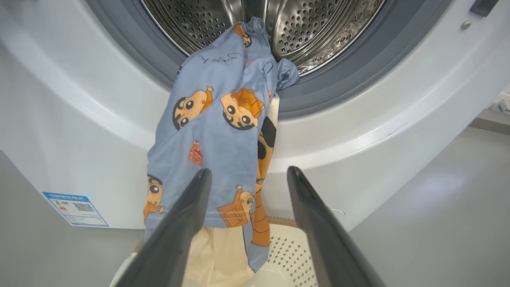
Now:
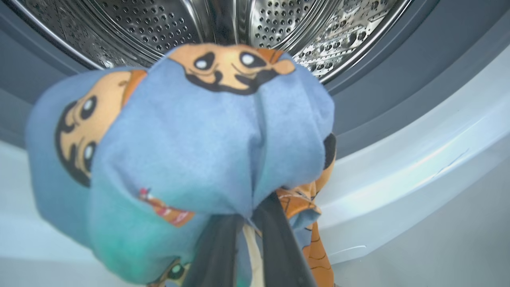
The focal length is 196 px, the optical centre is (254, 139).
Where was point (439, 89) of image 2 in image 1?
[371, 73]
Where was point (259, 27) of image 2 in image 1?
[282, 35]
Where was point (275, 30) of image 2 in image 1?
[296, 38]
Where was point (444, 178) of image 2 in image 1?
[392, 146]
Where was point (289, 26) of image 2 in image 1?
[307, 36]
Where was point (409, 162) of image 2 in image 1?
[365, 129]
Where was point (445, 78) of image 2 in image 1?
[375, 67]
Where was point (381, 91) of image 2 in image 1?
[342, 76]
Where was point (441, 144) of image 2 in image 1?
[387, 119]
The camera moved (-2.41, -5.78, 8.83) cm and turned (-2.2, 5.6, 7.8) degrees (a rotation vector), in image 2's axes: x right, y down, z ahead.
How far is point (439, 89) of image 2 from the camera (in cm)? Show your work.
In image 1: (371, 73)
Lens distortion: too large to triangulate
Estimated depth ≈ 11.4 cm
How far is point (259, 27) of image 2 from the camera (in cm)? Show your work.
In image 1: (282, 35)
Lens distortion: small
With the camera's turn undone = (282, 35) rotated by (2.2, -5.6, -7.8) degrees = (248, 24)
Disparity in x = 248 − 259 = -11 px
Pixels from centre = 248 − 254 = -6 px
Depth = (focal length × move right − pixels from centre × move ahead) ÷ disparity = (196 × (-2.41) − (-6) × 8.83) ÷ (-11) = (-472.36 − (-52.98)) ÷ (-11) = -419.38 ÷ (-11) = 38.1 cm
